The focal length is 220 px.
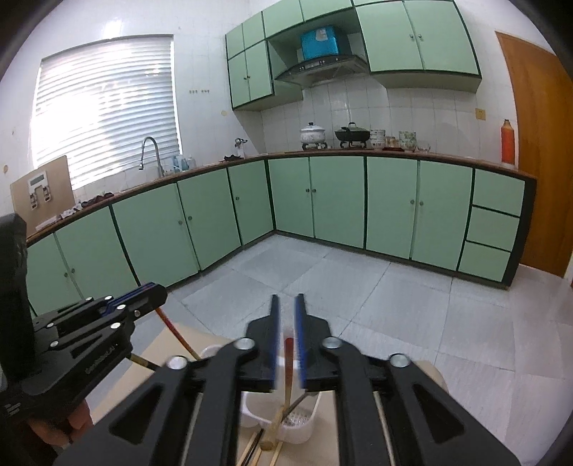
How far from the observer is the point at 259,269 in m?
1.630

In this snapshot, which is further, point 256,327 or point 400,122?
point 400,122

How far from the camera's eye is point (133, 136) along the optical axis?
136.4 cm

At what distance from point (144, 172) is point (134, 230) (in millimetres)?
699

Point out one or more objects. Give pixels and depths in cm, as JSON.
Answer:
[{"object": "holder", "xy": [298, 429], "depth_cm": 14.8}]

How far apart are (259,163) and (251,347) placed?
1945 millimetres

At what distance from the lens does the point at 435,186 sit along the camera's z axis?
106.8 centimetres

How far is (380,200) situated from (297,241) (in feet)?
2.823

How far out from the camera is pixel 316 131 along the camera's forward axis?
1704 millimetres

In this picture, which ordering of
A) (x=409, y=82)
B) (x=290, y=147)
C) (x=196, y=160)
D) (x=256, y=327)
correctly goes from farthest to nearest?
(x=290, y=147) > (x=196, y=160) > (x=409, y=82) > (x=256, y=327)

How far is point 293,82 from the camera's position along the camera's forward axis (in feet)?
5.448

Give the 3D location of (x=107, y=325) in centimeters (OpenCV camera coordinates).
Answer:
(-11.1, 5.1, 9.5)

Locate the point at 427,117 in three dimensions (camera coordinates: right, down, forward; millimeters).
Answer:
(1134, -1023, 1279)

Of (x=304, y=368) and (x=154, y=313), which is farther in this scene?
(x=154, y=313)

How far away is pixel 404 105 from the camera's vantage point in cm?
136.6

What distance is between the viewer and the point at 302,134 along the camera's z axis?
1.752 m

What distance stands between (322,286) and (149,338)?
110.6 cm

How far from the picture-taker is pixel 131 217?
1120 millimetres
